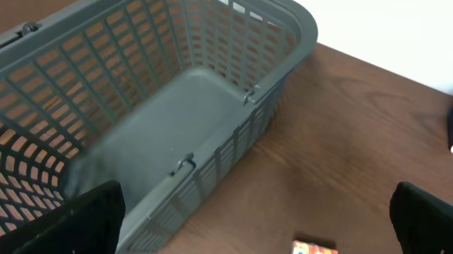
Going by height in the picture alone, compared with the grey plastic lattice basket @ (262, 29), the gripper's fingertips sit lower.
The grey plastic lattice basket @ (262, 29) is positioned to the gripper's right.
